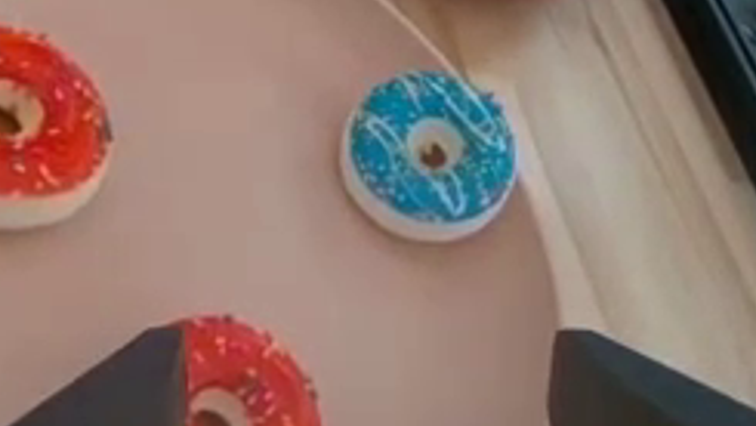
> The blue donut stays put; if you carried the salmon-pink plate at (229, 38) there, would you move it right or left across the image?
right
> Is the blue donut too wide to fit in a gripper that opens to 30 millimetres?
yes
> Toward the blue donut in the image: is the salmon-pink plate at (229, 38) moved up or down?
down
